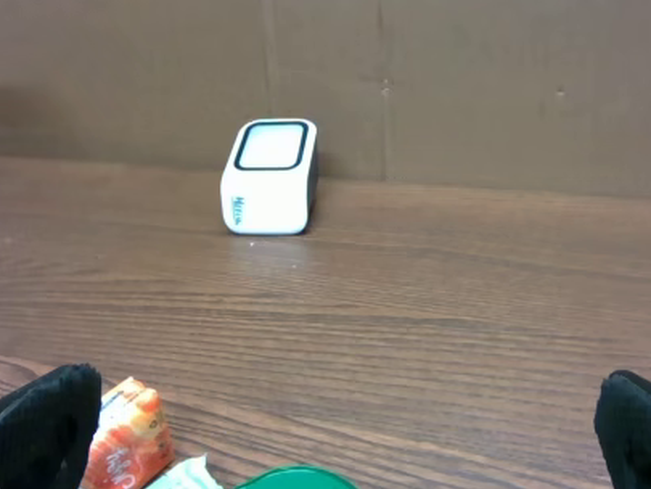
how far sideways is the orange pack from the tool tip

Left: 11.4 cm.

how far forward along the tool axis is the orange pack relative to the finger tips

12.1 cm.

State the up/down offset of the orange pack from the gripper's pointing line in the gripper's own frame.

Down: 15.5 cm.

